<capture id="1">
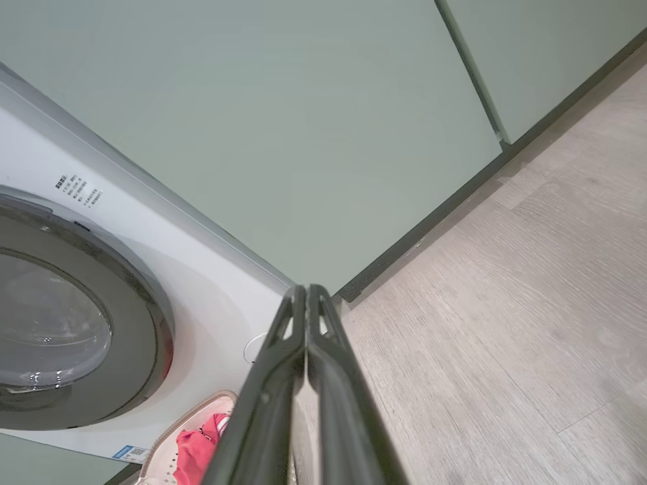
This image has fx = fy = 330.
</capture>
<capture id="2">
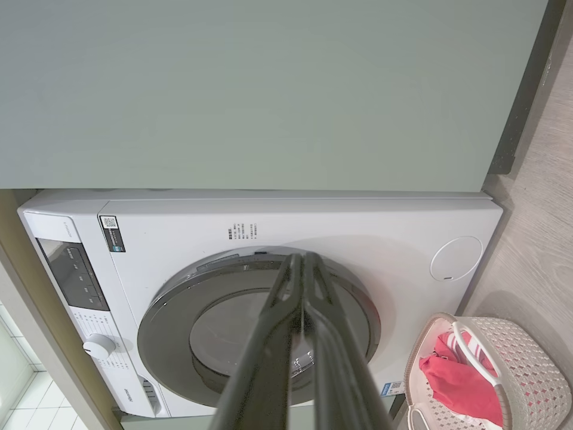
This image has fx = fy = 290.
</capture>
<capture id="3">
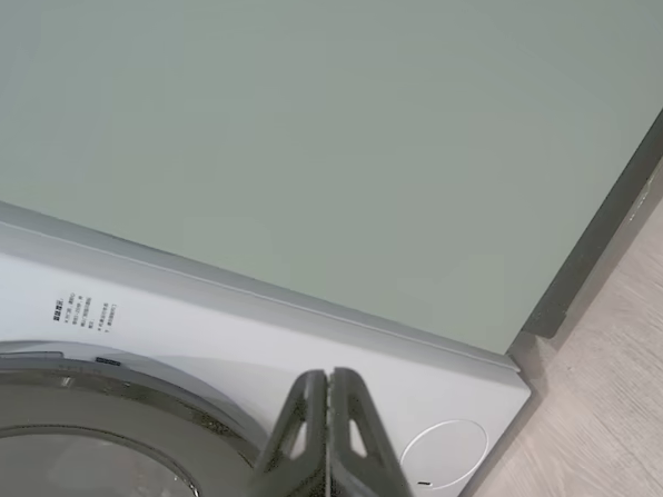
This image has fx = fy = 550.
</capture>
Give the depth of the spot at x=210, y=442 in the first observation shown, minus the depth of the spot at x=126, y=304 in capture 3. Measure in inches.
3.0 inches

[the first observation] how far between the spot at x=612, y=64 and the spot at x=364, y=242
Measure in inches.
20.0 inches

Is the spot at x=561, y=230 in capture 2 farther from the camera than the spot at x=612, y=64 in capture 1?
no

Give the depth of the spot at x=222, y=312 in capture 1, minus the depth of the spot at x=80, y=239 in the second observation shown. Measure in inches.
3.3 inches

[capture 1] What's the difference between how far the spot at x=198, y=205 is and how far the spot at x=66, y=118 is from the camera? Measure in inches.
4.0 inches

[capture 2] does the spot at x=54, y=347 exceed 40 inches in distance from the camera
no

